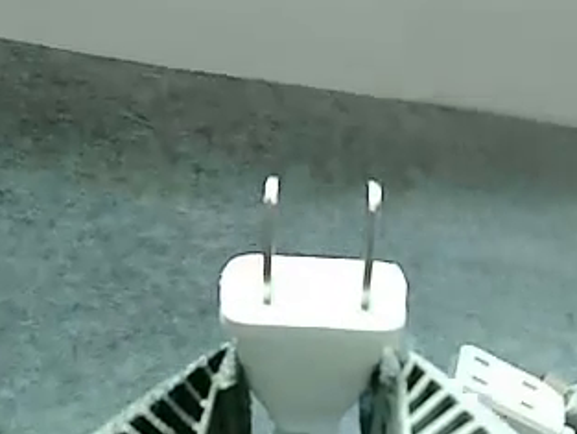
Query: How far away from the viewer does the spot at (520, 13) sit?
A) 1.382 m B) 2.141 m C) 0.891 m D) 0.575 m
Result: D
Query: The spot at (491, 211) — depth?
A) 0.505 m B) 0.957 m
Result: A
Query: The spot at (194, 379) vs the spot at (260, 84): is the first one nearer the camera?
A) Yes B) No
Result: A
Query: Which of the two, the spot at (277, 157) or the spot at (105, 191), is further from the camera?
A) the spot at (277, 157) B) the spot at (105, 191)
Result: A
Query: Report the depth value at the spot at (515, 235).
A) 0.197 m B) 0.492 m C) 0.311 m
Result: B
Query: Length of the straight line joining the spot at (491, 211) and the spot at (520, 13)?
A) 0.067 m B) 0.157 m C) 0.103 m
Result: B
